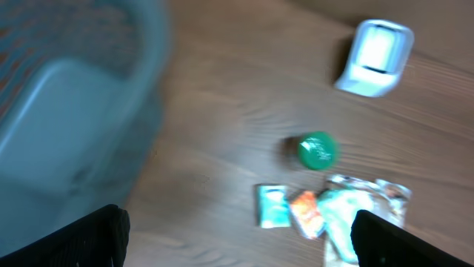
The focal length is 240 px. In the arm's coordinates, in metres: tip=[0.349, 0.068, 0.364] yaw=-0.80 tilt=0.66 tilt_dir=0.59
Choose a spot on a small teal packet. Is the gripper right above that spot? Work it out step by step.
Small teal packet: at (274, 204)
Where the gripper would land: (209, 189)
Offset right in the picture ≈ 0.115 m
Offset up in the picture ≈ -0.024 m
Picture right, in the arm's axes = (cos(yaw), sin(yaw)) = (cos(-0.80), sin(-0.80)) = (0.697, -0.717)
Picture up, in the arm's axes = (-sin(yaw), cos(yaw)) = (0.717, 0.697)
Move = offset right · picture right + offset up · picture up = 0.115 · (0.697, -0.717) + (-0.024) · (0.717, 0.697) = (0.063, -0.099) m
Goal = tip + move = (0.349, 0.068) + (0.063, -0.099) = (0.412, -0.031) m
Length of the move = √(0.063² + (-0.099)²) = 0.117 m
Lined up (within 0.02 m)? 0.117 ≥ 0.02, so no
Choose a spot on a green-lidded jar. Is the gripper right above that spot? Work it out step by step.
Green-lidded jar: at (316, 150)
Where the gripper would land: (209, 189)
Offset right in the picture ≈ 0.171 m
Offset up in the picture ≈ 0.065 m
Picture right, in the arm's axes = (cos(yaw), sin(yaw)) = (cos(-0.80), sin(-0.80)) = (0.697, -0.717)
Picture up, in the arm's axes = (-sin(yaw), cos(yaw)) = (0.717, 0.697)
Move = offset right · picture right + offset up · picture up = 0.171 · (0.697, -0.717) + 0.065 · (0.717, 0.697) = (0.166, -0.077) m
Goal = tip + move = (0.349, 0.068) + (0.166, -0.077) = (0.515, -0.009) m
Length of the move = √(0.166² + (-0.077)²) = 0.183 m
Lined up (within 0.02 m)? 0.183 ≥ 0.02, so no
